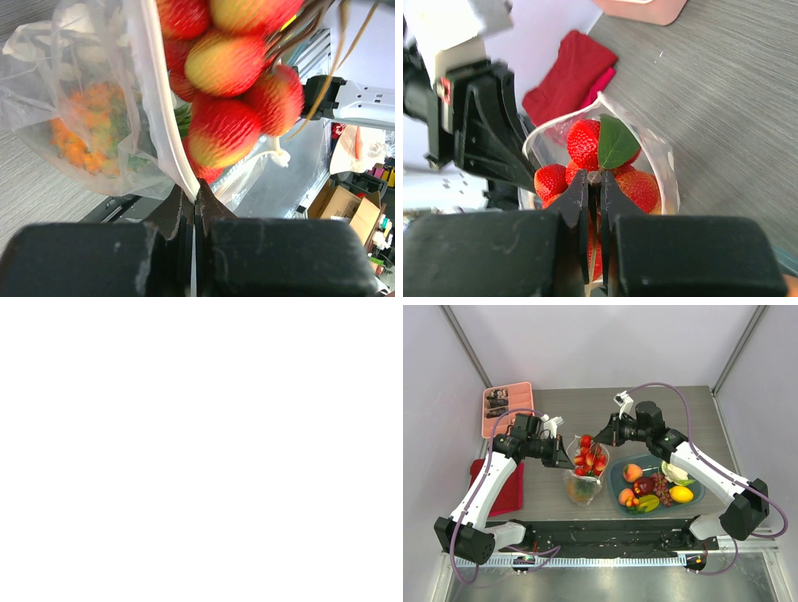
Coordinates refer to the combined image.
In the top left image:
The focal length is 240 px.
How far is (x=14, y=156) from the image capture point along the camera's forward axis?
0.270 metres

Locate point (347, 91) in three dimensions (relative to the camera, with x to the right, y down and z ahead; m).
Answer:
(0.284, -0.110, 0.456)

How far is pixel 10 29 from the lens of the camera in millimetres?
242

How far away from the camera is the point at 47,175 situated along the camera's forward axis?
29.8 centimetres

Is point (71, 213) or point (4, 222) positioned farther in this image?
point (71, 213)

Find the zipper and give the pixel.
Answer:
(162, 110)

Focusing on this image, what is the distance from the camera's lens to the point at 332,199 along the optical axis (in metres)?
1.309

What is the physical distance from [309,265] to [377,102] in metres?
0.509

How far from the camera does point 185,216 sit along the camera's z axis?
0.288ft

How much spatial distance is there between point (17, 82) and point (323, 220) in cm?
30.4

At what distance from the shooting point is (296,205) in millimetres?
863

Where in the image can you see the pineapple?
(89, 126)

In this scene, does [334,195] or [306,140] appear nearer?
[306,140]

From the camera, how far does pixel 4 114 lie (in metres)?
0.250

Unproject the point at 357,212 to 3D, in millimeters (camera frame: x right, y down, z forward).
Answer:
(825, 323, 1239)

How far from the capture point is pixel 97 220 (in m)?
0.371

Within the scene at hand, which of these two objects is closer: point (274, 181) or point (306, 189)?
point (274, 181)

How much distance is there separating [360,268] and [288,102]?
0.104 m

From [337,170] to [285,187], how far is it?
35.9 centimetres
